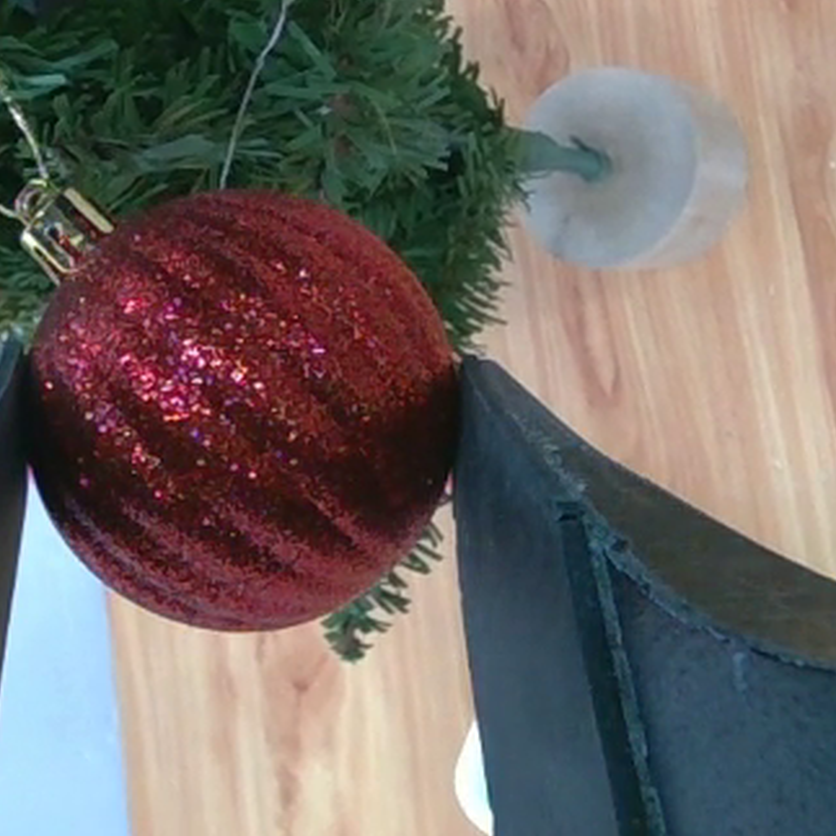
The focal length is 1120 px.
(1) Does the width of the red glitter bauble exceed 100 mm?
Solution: no
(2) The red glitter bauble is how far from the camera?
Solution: approximately 129 mm
